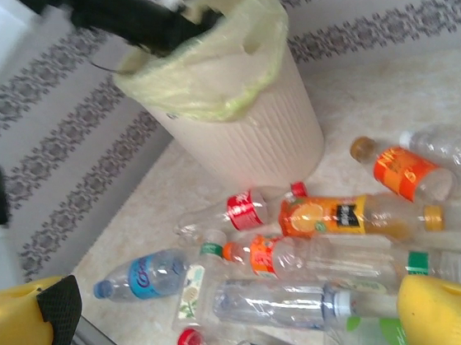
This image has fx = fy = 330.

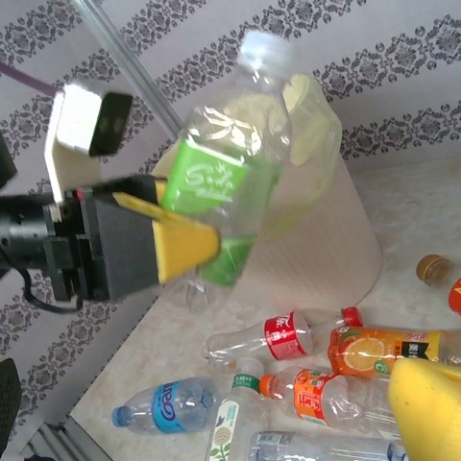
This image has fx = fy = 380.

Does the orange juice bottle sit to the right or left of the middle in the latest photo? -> right
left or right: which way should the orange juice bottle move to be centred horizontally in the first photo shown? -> left
